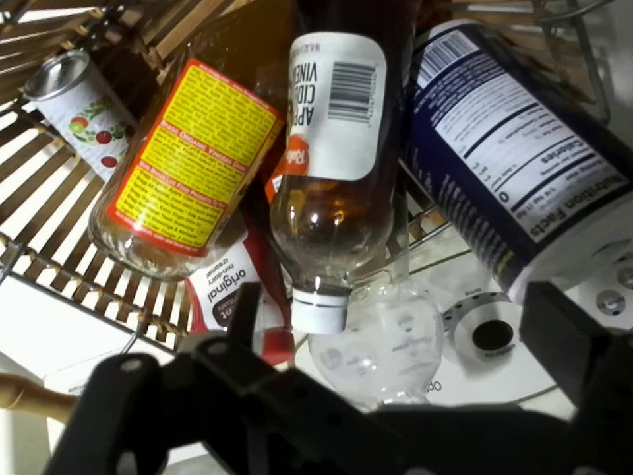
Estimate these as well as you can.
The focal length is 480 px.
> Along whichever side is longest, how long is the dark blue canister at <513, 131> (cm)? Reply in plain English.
Based on the photo, the length of the dark blue canister at <513, 131> is estimated at 11.9 centimetres.
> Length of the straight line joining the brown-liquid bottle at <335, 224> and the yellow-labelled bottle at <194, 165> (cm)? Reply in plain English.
distance from the brown-liquid bottle at <335, 224> to the yellow-labelled bottle at <194, 165> is roughly 8.0 centimetres
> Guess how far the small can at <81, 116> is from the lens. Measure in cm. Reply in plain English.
Measured from the camera, the small can at <81, 116> is 27.1 centimetres away.
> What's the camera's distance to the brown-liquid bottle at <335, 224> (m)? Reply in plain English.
From the lens, the brown-liquid bottle at <335, 224> is about 0.226 metres away.
